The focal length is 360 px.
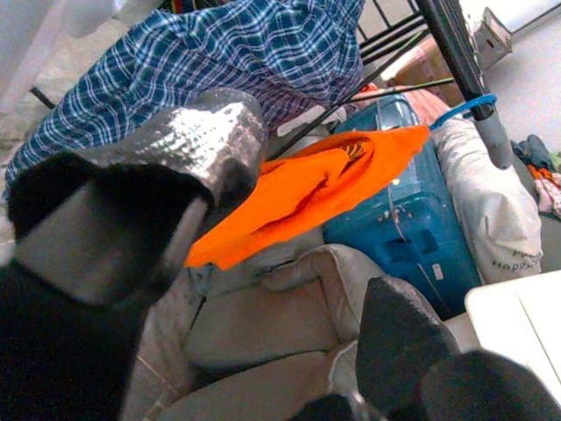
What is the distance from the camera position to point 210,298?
883 mm

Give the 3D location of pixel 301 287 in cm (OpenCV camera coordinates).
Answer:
(4.6, 17.7, 78.3)

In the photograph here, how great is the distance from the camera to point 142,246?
5.5 cm

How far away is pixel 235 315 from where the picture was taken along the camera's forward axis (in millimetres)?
829

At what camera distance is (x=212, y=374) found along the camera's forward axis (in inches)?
32.36

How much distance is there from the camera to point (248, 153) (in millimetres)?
70

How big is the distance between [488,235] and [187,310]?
0.711m

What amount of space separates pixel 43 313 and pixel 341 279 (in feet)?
2.239

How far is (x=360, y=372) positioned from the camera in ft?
0.320

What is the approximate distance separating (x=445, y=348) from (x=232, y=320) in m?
0.788

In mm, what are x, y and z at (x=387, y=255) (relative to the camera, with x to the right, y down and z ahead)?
(228, 104, 759)

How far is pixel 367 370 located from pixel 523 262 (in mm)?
763

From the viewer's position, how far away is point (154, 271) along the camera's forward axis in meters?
0.054

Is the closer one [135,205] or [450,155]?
[135,205]

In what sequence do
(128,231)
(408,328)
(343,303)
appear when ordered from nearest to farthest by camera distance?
(128,231)
(408,328)
(343,303)

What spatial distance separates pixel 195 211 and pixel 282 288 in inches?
30.09

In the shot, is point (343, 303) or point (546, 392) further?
point (343, 303)

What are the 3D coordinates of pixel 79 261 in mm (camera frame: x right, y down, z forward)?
(-30, 8, 53)

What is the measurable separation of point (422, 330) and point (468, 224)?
2.565 feet

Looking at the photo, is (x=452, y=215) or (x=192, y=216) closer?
(x=192, y=216)

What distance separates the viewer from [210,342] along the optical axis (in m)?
0.818

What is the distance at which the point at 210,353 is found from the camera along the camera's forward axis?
0.811m

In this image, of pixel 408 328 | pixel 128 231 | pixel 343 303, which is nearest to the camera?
pixel 128 231
